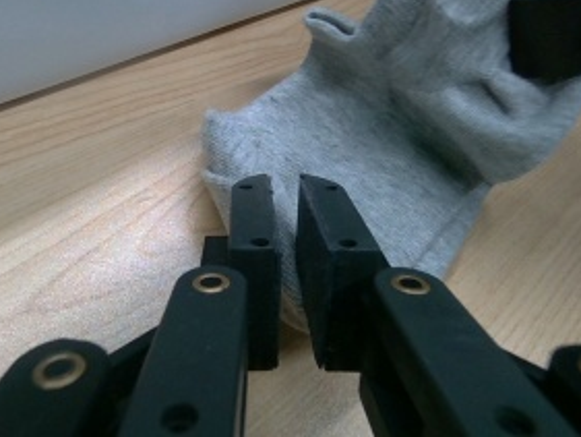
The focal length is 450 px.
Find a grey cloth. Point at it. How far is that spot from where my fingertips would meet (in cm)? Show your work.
Where the fingertips would meet: pixel (278, 218), depth: about 11.4 cm
Grey cloth: pixel (406, 117), depth: about 14.6 cm
Forward = object depth - fingertip depth = 14.6 - 11.4 = 3.2 cm
Right of the fingertips: about 4.5 cm
Down from the fingertips: about -3.1 cm
Straight-line distance = sqrt(forward^2 + right^2 + down^2) = sqrt(3.2^2 + 4.5^2 + (-3.1)^2) = 6.3 cm
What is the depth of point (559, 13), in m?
0.099
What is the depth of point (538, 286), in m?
0.143
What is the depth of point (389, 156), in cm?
14.1
